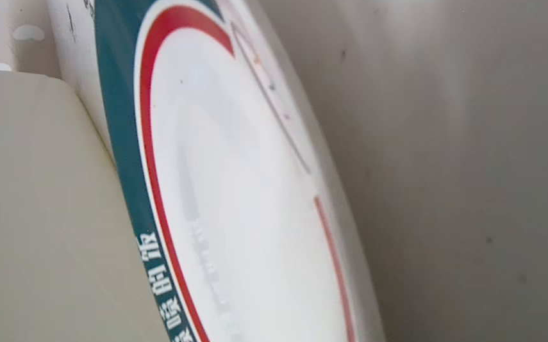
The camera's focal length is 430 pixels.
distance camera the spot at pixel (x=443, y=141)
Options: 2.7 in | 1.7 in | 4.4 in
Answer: 2.7 in
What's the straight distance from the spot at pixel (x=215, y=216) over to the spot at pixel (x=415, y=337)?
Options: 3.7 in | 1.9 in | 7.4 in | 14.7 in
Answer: 3.7 in
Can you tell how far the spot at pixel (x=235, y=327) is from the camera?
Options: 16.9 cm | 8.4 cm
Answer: 16.9 cm
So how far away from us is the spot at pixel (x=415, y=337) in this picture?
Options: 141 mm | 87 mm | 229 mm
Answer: 87 mm
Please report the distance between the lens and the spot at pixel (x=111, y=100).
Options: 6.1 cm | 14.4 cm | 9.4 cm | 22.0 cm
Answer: 22.0 cm
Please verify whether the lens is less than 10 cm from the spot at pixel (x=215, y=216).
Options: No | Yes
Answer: No
